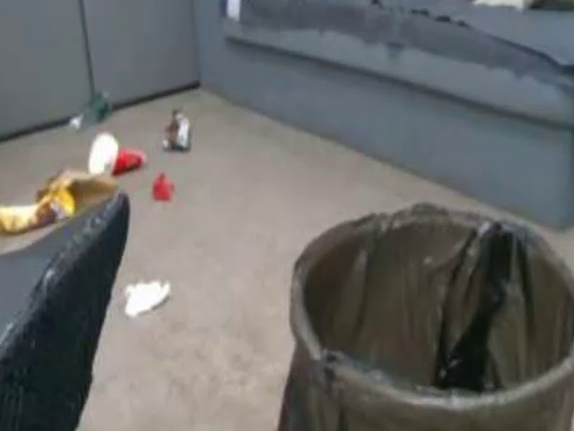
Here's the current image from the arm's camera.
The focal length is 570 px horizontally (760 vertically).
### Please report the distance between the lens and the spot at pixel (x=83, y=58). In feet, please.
6.1 feet

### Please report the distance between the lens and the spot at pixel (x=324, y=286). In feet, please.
1.8 feet

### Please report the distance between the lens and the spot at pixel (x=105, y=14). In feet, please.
6.2 feet

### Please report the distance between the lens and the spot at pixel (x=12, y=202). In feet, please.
4.6 feet

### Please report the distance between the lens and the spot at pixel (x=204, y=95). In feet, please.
6.7 feet

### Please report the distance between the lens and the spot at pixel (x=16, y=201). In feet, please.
4.6 feet

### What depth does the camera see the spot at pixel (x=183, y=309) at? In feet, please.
3.3 feet

